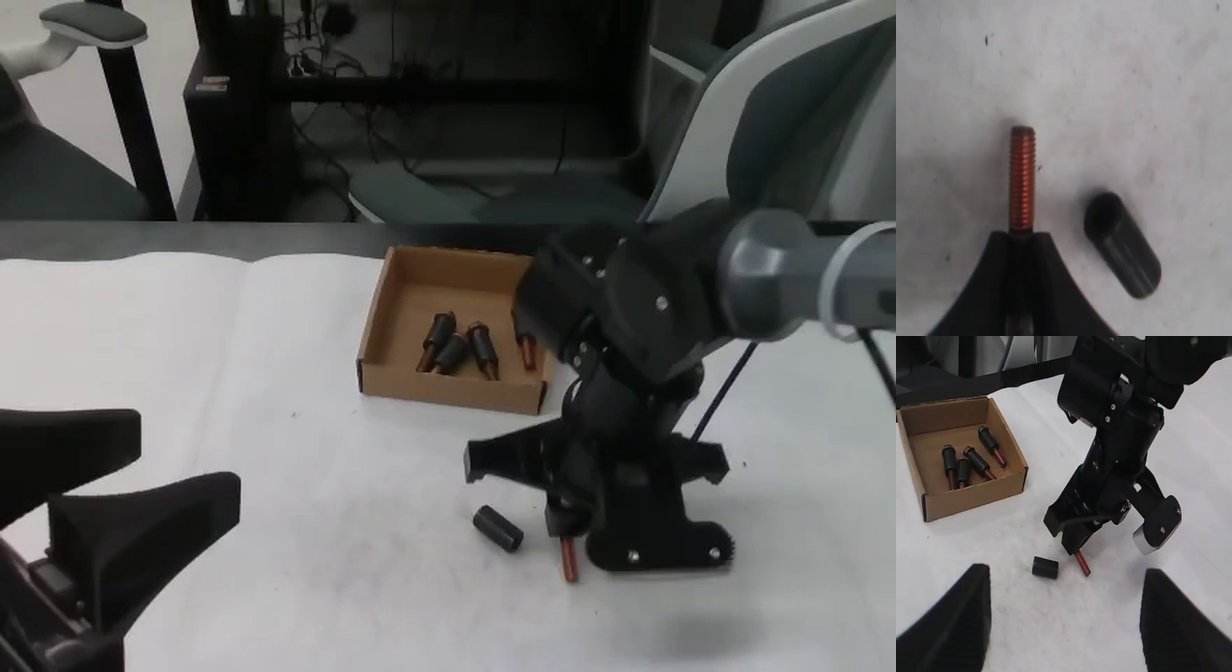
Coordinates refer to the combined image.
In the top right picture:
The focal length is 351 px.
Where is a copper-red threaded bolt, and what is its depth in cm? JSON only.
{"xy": [1022, 176], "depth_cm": 11.3}
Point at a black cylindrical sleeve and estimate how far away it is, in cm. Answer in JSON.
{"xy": [1123, 245], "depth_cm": 12.9}
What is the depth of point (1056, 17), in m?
0.105
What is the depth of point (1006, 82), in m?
0.114
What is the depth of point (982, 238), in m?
0.139
